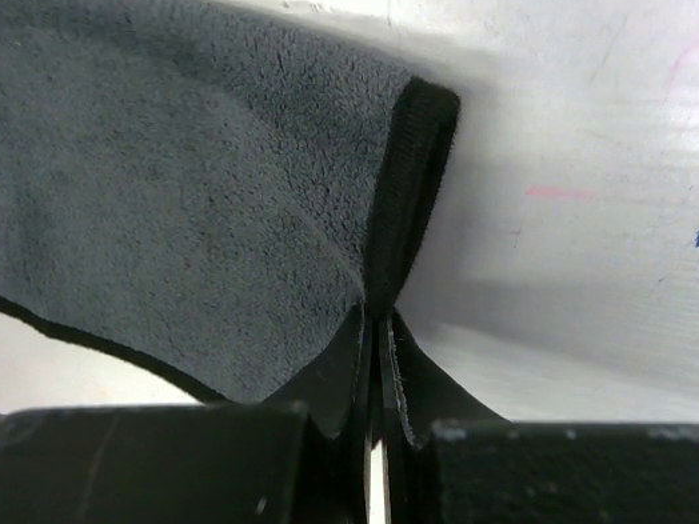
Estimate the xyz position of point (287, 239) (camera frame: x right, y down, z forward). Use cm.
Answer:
(-1.7, -0.6, 14.9)

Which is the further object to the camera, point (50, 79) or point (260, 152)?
point (50, 79)

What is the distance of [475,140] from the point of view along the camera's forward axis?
0.393 feet

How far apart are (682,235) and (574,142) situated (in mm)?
31

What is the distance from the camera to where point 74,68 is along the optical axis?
15.5cm

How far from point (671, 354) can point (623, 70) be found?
70 millimetres

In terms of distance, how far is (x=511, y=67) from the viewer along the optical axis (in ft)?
0.356

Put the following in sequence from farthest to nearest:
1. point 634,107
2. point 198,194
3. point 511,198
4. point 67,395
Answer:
point 67,395, point 198,194, point 511,198, point 634,107

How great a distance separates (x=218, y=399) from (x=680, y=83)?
0.173 metres

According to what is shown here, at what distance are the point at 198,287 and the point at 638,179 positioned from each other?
133 mm

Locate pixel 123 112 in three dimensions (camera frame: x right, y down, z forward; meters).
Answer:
(-0.066, -0.044, 0.156)

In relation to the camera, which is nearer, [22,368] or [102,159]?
[102,159]

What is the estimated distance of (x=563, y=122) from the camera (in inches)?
4.31

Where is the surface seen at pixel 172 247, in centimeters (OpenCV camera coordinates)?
(-5.7, -0.5, 17.4)

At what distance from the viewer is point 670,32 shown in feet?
0.306

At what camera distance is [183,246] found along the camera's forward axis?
0.171m

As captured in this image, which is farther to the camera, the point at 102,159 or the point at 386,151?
the point at 102,159

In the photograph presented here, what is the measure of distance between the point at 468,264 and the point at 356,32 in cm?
6.3

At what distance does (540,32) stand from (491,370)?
0.299 ft

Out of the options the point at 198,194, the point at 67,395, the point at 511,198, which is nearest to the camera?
the point at 511,198

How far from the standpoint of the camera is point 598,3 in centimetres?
9.6

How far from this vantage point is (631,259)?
117 millimetres

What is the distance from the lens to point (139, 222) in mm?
176
